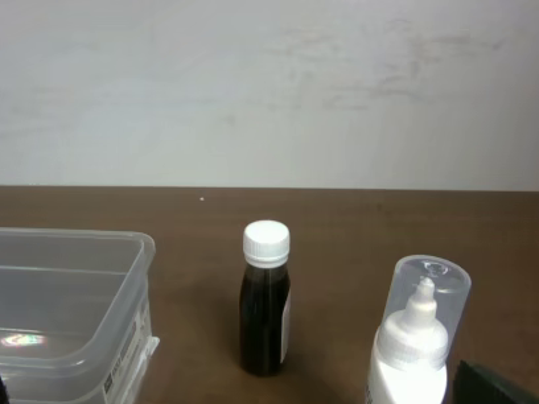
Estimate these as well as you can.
Input: Could you work out how the white spray bottle at (430, 289) must move to reach the white cap at (267, 233), in terms of the camera's left/right, up/down and forward/back?
Output: 5.3 cm left / 2.4 cm up / 10.3 cm forward
Input: If the white spray bottle at (430, 289) is the reference, is the dark bottle at (264, 289) closer to the camera or farther away?
Output: farther
Input: Relative to the dark bottle at (264, 289), is the white spray bottle at (430, 289) on the left or the right in the image?
Output: right
Input: Would you say the white cap at (267, 233) is wider than 1 cm? True or false?
Output: true
Input: Is the dark bottle at (264, 289) over 2 cm wide? True or false?
Output: true
